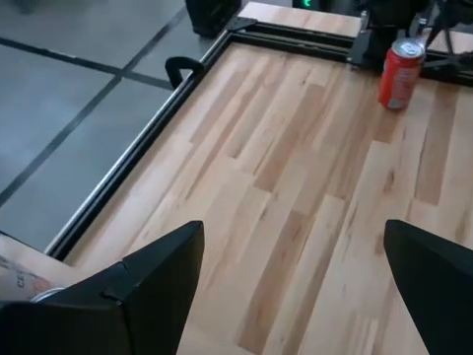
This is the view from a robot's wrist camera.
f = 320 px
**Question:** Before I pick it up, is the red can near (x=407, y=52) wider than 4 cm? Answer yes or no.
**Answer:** Yes

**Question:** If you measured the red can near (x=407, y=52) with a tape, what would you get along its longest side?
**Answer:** 13.1 cm

